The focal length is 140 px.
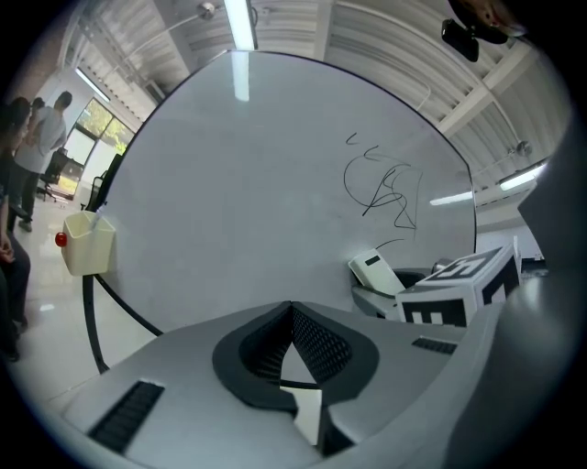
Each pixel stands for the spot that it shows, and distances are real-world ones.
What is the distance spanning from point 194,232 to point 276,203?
14.6 centimetres

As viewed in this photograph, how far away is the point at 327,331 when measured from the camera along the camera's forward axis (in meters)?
0.07

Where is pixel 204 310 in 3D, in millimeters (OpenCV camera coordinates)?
(-149, 131, 191)

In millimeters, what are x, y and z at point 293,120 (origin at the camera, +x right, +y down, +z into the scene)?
(1, -237, 244)

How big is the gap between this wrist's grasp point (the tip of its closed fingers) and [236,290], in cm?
14.0

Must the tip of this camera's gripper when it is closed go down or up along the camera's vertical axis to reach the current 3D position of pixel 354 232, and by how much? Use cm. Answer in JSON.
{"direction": "up", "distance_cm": 5.4}

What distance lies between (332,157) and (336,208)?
105 millimetres

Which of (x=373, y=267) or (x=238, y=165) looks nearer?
(x=373, y=267)

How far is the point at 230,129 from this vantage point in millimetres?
227

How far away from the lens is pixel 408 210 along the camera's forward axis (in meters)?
0.26

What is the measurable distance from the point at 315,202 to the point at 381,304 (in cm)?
17.9

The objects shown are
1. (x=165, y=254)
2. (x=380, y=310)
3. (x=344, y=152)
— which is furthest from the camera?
(x=344, y=152)

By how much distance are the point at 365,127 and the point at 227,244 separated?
1.297 ft

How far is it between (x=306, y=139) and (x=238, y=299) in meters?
0.32

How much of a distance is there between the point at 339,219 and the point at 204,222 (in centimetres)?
23.0

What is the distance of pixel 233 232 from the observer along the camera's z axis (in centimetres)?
21.0

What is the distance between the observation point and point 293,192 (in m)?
0.23

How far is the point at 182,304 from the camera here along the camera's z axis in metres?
0.19

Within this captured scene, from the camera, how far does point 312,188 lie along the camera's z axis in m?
0.23

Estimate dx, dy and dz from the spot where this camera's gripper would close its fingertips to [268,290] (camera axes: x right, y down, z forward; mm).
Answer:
(-48, 39, 97)

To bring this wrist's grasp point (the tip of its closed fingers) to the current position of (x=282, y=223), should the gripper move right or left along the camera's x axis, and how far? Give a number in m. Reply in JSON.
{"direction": "left", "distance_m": 0.026}

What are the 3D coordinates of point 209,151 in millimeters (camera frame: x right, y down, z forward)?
(-160, -155, 218)

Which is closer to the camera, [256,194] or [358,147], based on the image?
[256,194]

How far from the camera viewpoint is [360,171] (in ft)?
0.81

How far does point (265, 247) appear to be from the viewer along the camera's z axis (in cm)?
21.3

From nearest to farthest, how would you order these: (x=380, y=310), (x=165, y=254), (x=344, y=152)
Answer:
(x=380, y=310) → (x=165, y=254) → (x=344, y=152)

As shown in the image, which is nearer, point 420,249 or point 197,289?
point 197,289
